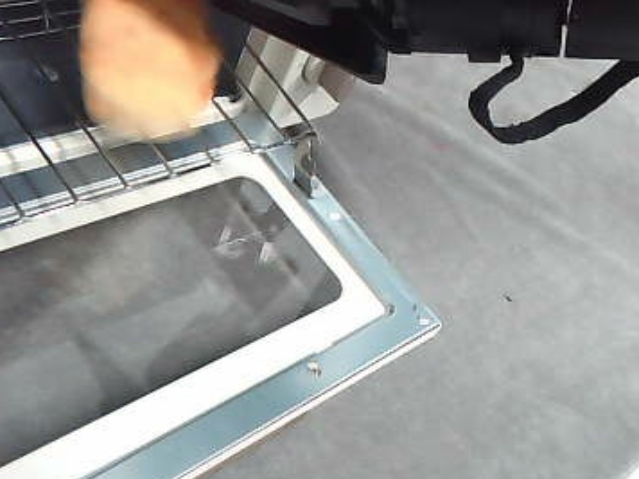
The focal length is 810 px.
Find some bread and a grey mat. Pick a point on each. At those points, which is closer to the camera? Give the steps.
Bread: pixel (148, 34), depth: about 30.2 cm
Grey mat: pixel (587, 313), depth: about 56.4 cm
Depths: 30.2 < 56.4
Answer: bread
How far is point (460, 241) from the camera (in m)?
0.549
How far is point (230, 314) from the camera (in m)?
0.433
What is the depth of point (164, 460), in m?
0.325
